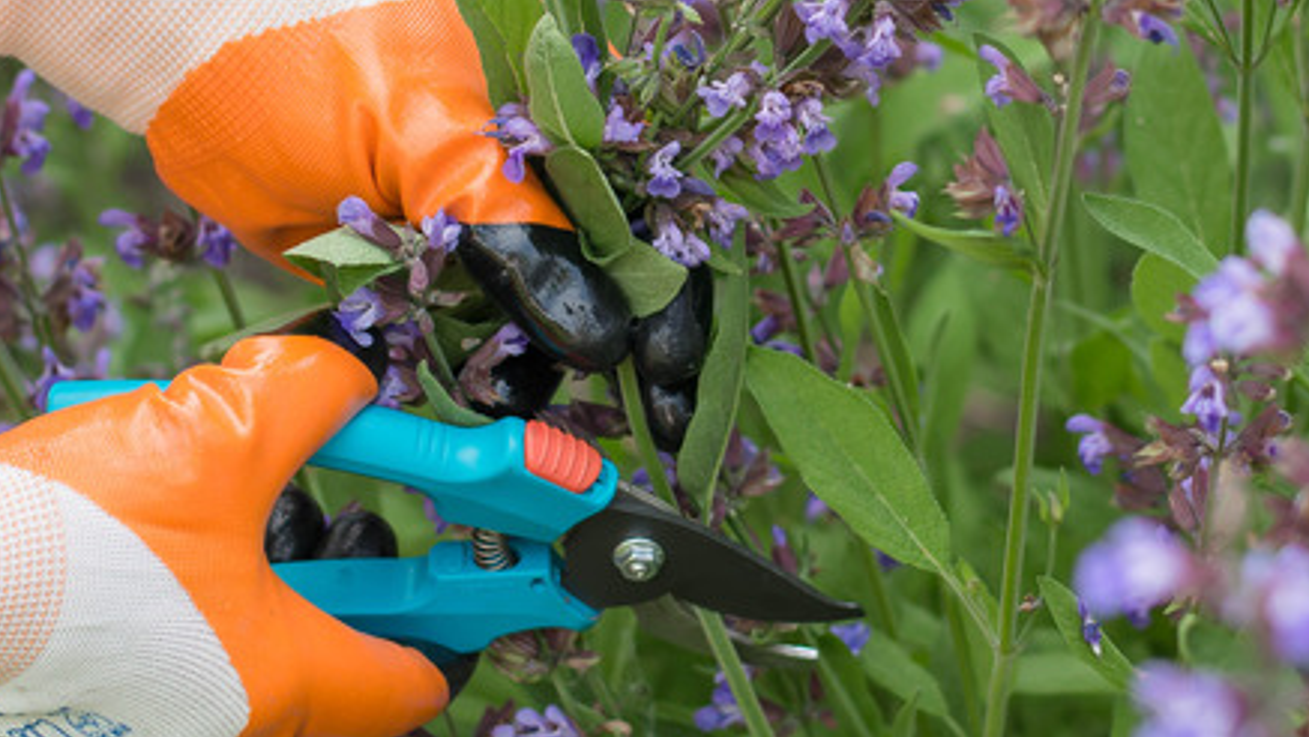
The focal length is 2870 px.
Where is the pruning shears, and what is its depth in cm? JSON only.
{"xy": [525, 543], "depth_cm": 69.3}
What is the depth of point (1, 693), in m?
0.672
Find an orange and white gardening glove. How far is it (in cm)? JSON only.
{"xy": [106, 582], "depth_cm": 66.2}
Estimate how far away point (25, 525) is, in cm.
65.7
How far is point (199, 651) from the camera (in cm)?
67.2
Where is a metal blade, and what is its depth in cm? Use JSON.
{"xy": [684, 567], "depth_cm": 67.8}
